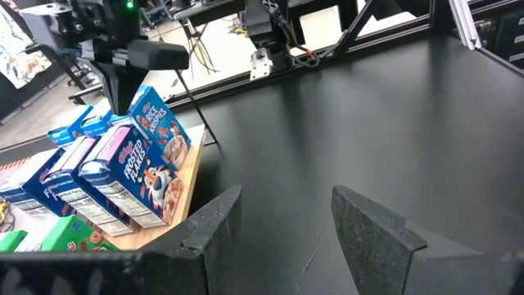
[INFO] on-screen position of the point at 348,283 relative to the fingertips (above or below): Below
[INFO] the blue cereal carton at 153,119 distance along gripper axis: 28.7 cm
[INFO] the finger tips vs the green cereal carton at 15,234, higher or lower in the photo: Higher
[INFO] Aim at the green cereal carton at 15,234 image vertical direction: Down
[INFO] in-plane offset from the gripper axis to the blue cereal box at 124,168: Left by 16.3 cm; down by 6.2 cm
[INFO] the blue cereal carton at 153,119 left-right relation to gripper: Left
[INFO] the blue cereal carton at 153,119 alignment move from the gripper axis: Left by 17.6 cm; down by 3.6 cm
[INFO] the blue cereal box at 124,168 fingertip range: 24.1 cm
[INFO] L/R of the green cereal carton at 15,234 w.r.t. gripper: Left
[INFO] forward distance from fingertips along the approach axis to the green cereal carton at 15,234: 9.3 cm
